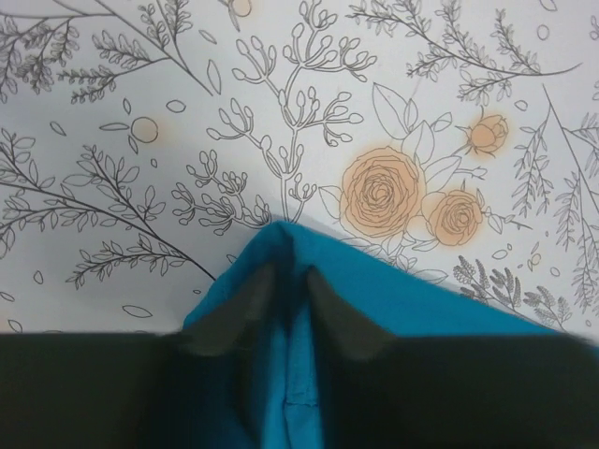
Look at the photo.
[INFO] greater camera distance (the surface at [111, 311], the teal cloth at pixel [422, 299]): the teal cloth at pixel [422, 299]
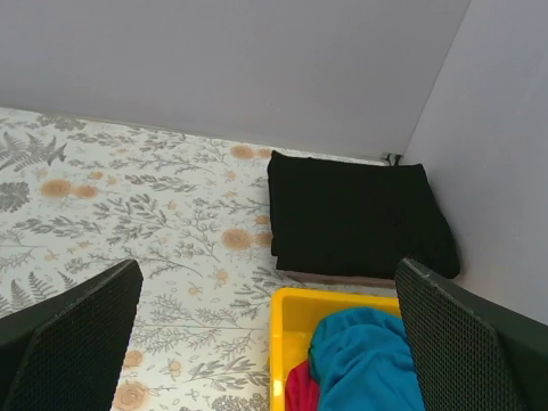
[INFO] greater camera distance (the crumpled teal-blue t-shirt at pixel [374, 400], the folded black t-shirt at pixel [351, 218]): the folded black t-shirt
